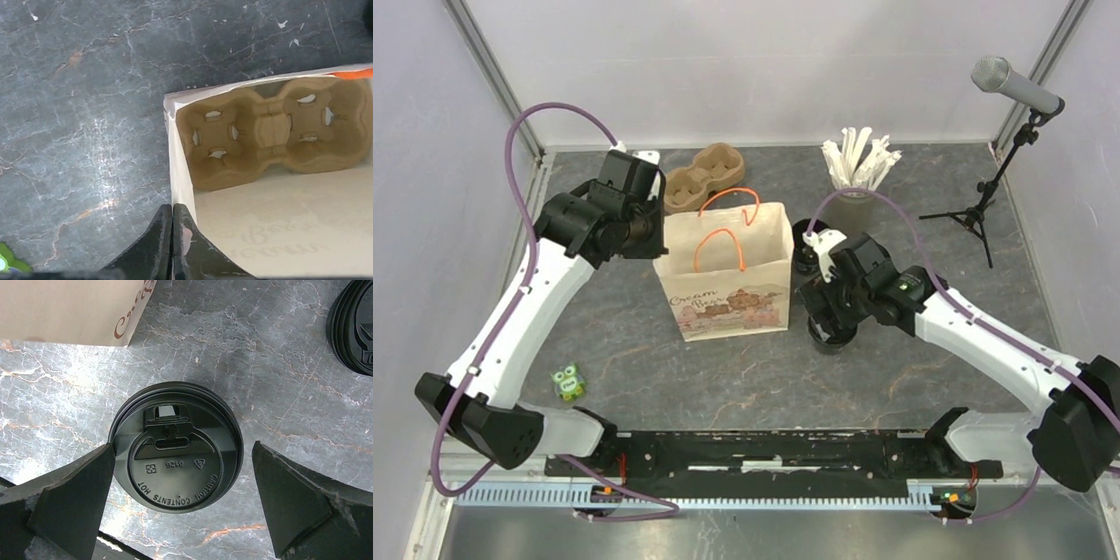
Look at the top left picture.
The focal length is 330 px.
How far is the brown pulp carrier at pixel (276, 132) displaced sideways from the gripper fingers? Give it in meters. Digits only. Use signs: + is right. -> 0.098
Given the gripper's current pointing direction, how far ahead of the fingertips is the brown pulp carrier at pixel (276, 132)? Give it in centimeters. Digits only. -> 14.9
